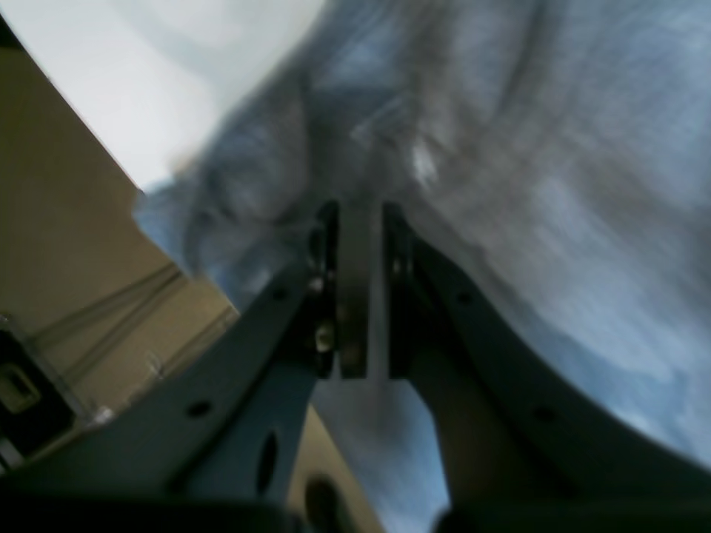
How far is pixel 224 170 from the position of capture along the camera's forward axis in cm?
17.9

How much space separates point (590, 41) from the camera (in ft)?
0.430

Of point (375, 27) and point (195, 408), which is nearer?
point (195, 408)

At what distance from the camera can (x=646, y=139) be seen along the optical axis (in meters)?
0.125

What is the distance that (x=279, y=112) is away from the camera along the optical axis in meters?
0.171

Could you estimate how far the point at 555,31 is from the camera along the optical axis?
0.134m

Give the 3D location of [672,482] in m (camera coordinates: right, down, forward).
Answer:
(0.037, 0.025, 0.045)

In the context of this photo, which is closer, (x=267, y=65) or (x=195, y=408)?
(x=195, y=408)

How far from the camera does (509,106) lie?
0.143 meters

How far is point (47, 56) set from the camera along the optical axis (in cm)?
21.0

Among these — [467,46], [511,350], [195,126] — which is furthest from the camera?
[195,126]

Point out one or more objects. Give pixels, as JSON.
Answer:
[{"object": "blurred t-shirt", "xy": [598, 186]}]

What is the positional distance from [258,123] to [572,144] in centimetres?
12.3

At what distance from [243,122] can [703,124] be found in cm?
17.1

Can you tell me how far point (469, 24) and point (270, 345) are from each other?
13.6 centimetres

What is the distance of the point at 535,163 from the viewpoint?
0.462 feet

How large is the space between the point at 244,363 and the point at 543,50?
5.49 inches

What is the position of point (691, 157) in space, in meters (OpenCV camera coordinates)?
(0.106, -0.035, 0.123)
